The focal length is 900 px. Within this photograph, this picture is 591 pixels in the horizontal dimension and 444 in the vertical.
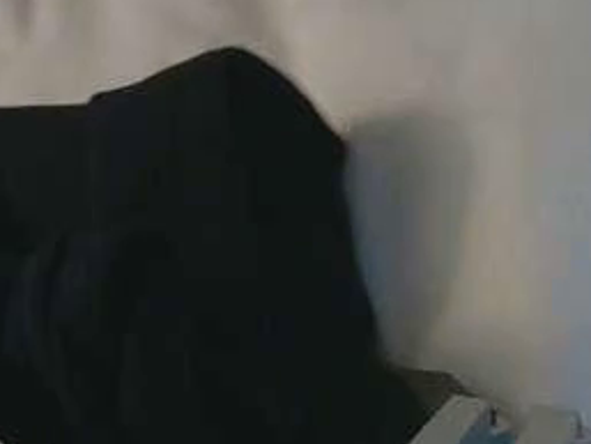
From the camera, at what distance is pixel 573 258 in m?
0.209

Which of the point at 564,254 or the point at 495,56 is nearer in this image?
the point at 564,254

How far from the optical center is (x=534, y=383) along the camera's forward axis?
7.97 inches

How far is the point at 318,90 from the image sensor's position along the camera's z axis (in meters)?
0.262

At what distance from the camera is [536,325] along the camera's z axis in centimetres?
20.7

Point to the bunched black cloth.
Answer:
[173,238]

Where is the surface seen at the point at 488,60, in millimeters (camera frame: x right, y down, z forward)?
(48, -41, 239)

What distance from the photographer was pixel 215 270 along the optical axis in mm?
204

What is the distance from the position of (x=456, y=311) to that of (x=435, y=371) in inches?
0.57

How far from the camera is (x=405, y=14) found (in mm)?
258

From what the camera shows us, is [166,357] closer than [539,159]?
Yes

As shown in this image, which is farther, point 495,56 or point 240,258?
point 495,56

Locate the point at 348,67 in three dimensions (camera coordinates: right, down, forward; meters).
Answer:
(0.014, -0.044, 0.260)

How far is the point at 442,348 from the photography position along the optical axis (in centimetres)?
21.3

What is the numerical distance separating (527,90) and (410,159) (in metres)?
0.032

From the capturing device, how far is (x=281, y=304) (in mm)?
205

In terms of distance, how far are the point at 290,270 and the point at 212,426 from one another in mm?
41

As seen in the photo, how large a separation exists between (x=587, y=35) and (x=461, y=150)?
4.1 cm
